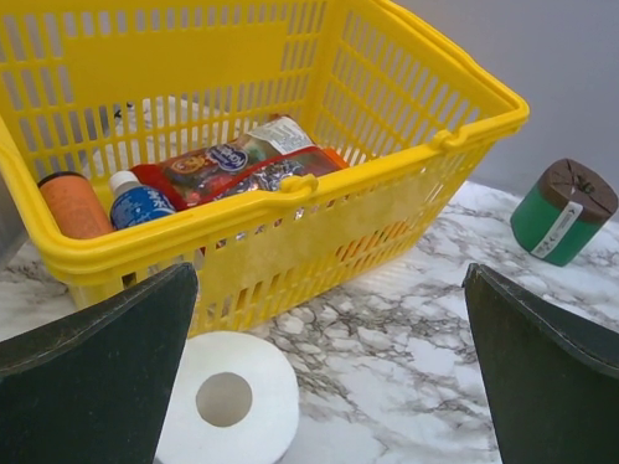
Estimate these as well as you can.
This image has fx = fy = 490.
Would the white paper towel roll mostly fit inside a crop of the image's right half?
no

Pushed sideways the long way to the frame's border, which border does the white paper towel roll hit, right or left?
right

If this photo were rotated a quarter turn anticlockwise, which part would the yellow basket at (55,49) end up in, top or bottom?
bottom

